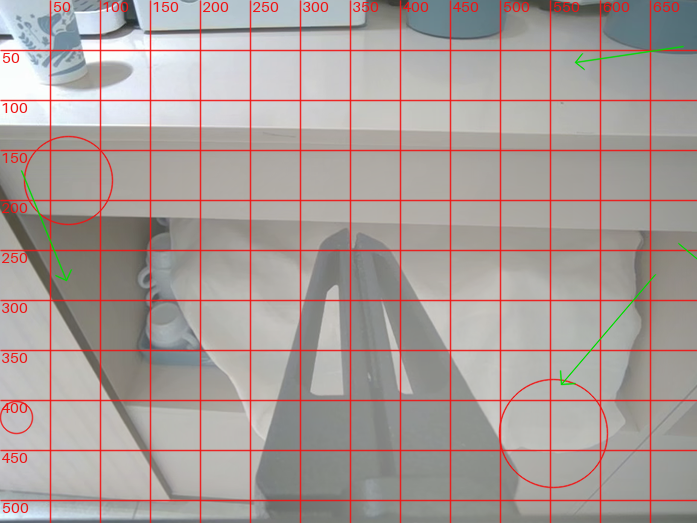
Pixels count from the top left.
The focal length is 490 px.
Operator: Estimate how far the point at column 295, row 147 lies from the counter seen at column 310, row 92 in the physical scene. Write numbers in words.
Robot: Seven centimetres.
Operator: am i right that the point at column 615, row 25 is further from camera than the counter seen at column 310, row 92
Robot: Yes.
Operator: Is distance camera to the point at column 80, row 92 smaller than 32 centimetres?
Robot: No.
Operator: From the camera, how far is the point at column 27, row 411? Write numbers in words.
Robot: Seventy-eight centimetres.
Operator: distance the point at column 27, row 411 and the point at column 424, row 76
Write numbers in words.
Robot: Eighty-one centimetres.
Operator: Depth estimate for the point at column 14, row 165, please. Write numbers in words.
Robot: Forty-six centimetres.
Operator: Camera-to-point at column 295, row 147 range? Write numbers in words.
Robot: Forty-four centimetres.
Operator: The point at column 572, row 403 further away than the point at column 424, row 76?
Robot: Yes.
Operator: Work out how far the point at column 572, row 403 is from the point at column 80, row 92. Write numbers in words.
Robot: Eighty centimetres.
